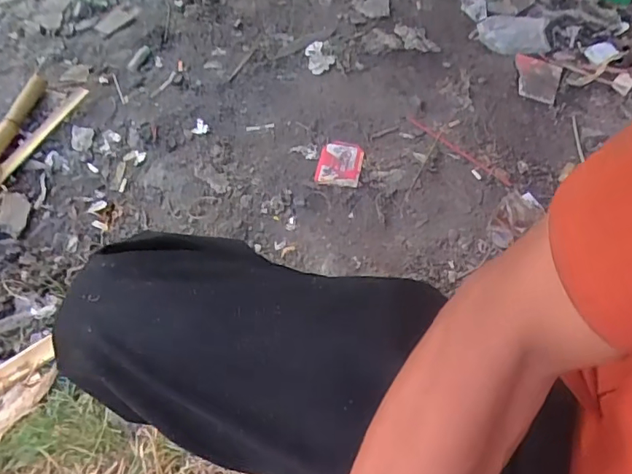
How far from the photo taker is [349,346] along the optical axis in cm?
33.9

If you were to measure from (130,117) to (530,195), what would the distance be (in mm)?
785

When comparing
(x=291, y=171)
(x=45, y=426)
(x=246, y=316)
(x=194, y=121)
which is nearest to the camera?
(x=246, y=316)

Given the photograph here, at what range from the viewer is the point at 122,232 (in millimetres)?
890

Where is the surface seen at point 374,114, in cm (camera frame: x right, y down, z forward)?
(11.4, -23.9, 100.3)

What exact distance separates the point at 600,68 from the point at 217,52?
851 mm

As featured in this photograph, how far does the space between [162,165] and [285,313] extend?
689 mm

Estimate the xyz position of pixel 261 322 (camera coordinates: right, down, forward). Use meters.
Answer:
(-0.036, 0.057, 0.347)

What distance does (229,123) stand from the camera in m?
1.03

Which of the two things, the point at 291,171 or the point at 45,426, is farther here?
the point at 291,171

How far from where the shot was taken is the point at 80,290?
378 mm

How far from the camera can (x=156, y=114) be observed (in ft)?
3.46

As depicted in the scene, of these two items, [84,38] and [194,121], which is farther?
[84,38]

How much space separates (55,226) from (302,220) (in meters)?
0.42

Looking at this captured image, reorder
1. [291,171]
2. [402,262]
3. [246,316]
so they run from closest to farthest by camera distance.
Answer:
1. [246,316]
2. [402,262]
3. [291,171]

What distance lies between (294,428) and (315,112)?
2.482 feet

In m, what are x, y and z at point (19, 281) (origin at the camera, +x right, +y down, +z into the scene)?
(-0.458, 0.070, 0.835)

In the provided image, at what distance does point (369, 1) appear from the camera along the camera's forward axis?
1.21 m

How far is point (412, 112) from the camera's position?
1.01 metres

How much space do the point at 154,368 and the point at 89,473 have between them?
39.1cm

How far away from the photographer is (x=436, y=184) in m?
0.90

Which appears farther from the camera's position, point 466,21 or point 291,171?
point 466,21

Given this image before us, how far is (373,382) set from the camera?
0.35 m
